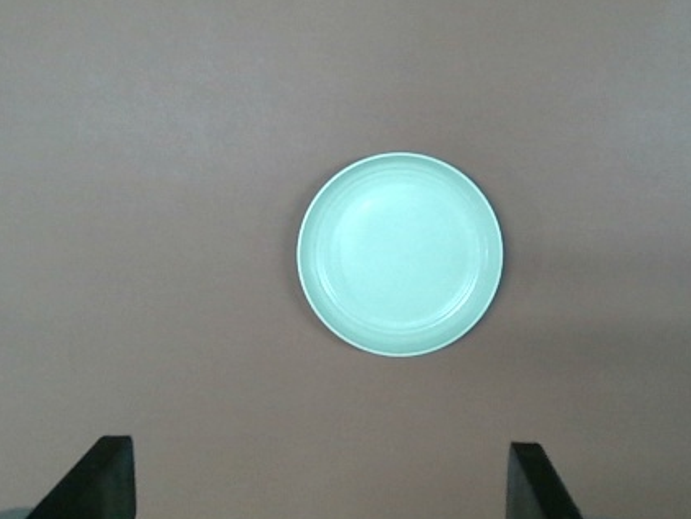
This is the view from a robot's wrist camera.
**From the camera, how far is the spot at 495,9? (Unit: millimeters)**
Around 607 millimeters.

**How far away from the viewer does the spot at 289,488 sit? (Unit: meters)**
About 0.688 meters.

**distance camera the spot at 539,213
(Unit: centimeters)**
Around 63.1 centimeters.

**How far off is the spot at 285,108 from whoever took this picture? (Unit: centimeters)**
63.2 centimeters or so.

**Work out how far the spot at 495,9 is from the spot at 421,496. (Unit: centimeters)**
My estimate is 50.7 centimeters.

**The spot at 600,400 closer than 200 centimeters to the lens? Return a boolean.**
true

